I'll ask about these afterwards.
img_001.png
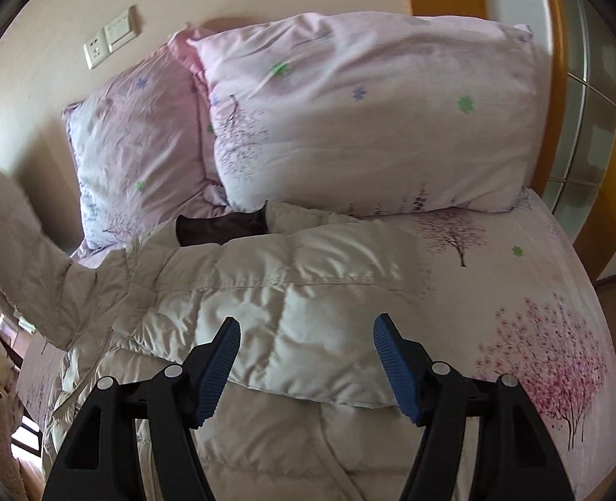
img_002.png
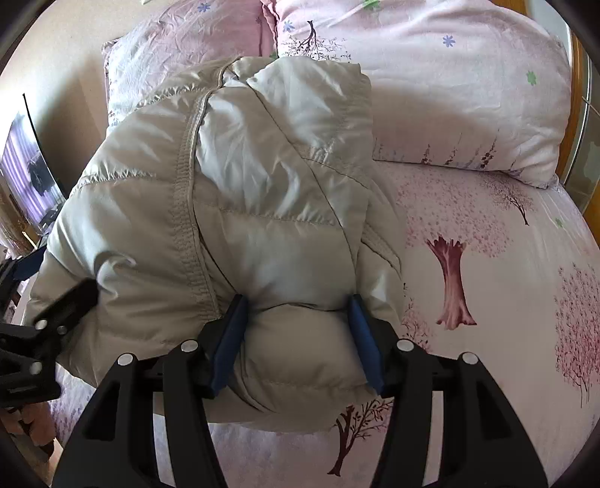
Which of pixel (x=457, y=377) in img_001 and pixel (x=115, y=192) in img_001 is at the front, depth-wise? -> Pixel (x=457, y=377) in img_001.
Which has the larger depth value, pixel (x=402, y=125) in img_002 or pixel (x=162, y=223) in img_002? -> Pixel (x=402, y=125) in img_002.
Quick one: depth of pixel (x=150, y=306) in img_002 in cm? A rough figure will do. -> 9 cm.
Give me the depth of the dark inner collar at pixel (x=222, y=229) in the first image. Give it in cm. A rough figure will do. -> 38 cm.
